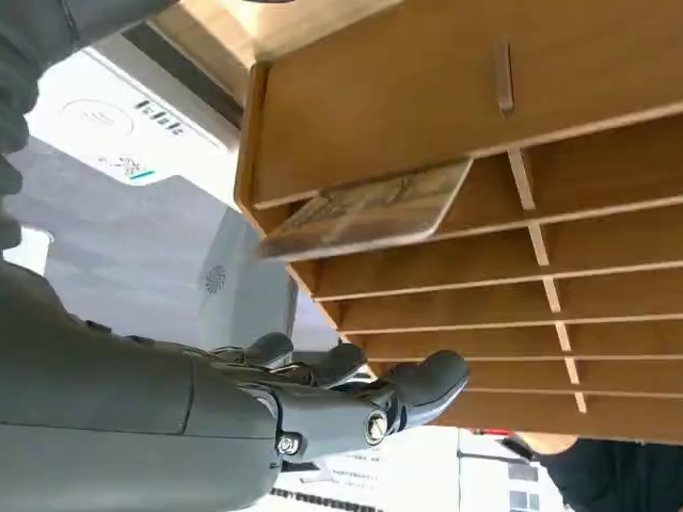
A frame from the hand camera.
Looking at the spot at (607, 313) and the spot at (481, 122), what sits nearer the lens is the spot at (481, 122).
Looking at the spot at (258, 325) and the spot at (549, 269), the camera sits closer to the spot at (549, 269).
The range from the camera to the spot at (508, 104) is 12 centimeters.
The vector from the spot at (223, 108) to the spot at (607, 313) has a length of 17 centimeters.
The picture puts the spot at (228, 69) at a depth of 20 centimeters.
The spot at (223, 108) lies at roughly 20 centimeters from the camera.
